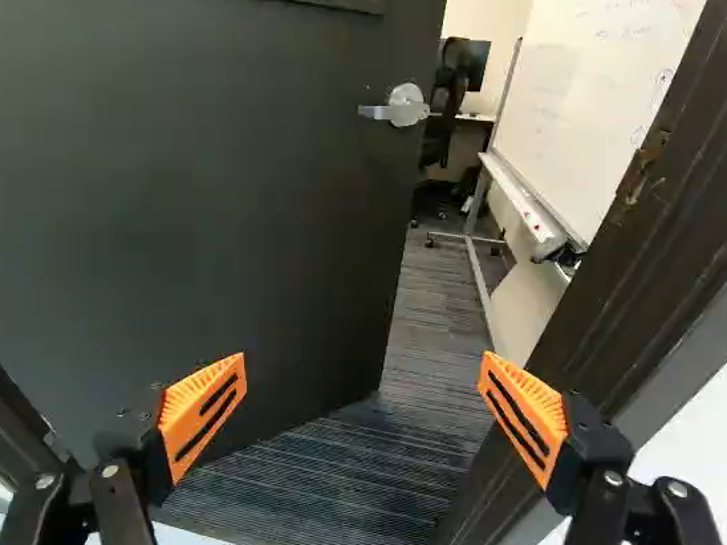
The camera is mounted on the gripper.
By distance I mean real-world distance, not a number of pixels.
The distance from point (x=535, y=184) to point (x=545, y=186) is 9.6 cm.
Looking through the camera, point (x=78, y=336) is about 58.9 cm away.
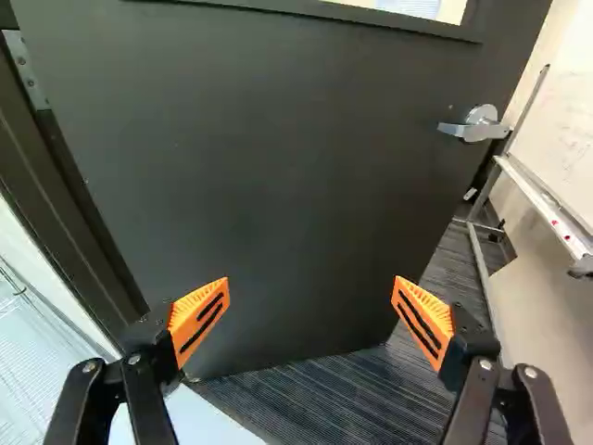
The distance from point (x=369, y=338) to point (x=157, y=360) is 107.0 cm.
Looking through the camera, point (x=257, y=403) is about 88.0 cm away.
